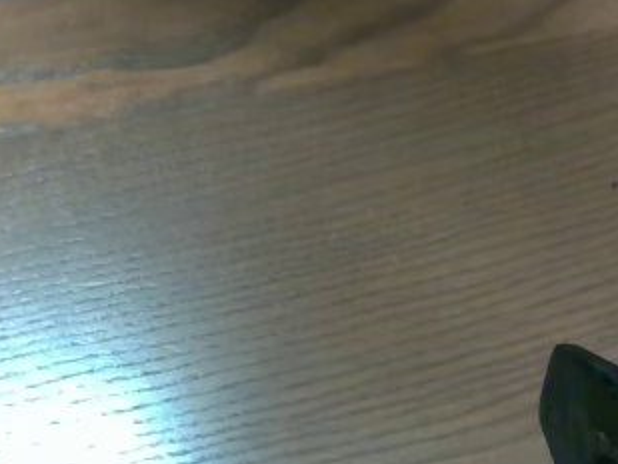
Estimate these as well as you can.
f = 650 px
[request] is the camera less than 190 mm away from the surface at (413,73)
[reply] No
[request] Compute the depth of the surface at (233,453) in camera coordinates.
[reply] Looks like 245 mm.
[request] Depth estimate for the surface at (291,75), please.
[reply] Its depth is about 227 mm.
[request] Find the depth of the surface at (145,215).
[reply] It's 222 mm away.
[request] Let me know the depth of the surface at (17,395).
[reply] 221 mm.
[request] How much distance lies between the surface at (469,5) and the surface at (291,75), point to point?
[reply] About 69 mm apart.
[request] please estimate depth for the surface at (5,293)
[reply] Depth: 214 mm.
